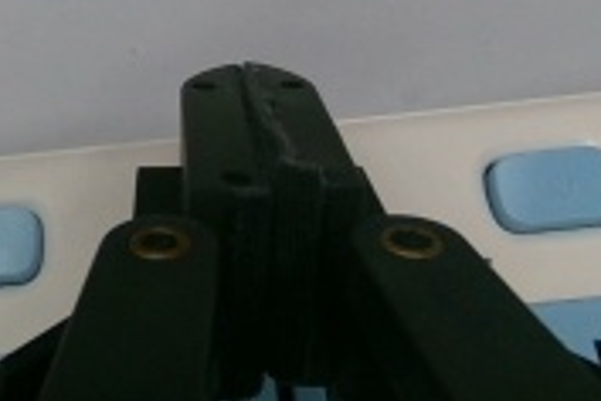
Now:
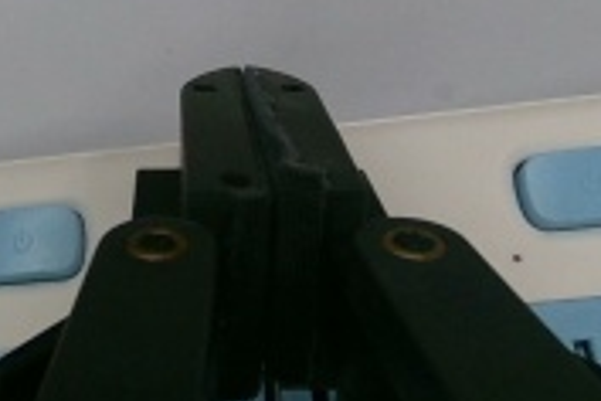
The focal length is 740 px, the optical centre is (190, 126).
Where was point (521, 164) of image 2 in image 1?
[491, 166]
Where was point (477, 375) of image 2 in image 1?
on the gripper
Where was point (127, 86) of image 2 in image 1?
[89, 86]
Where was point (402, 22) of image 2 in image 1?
[370, 24]
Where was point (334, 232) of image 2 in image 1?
on the gripper
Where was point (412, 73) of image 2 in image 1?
[380, 75]
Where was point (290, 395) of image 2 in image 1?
out of view
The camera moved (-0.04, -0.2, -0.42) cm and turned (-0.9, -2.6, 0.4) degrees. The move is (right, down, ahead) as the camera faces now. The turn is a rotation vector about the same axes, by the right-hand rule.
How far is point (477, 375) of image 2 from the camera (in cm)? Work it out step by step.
In image 1: it moves with the camera, so can't triangulate
Depth by eye: about 5.8 cm
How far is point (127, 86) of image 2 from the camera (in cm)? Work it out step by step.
In image 1: (89, 86)
Lens distortion: small
Corrected for the turn = (89, 86) rotated by (0.9, 2.6, -0.4) degrees = (123, 75)
Disparity in y = 75 - 86 = -11 px
Pixels from centre = 75 - 126 = -51 px
Depth = (focal length * move down - pixels from centre * move ahead) / disparity = (740 * (-0.2) - (-51) * (-0.42)) / (-11) = (-148 - 21.42) / (-11) = -169.42 / (-11) = 15.4 cm
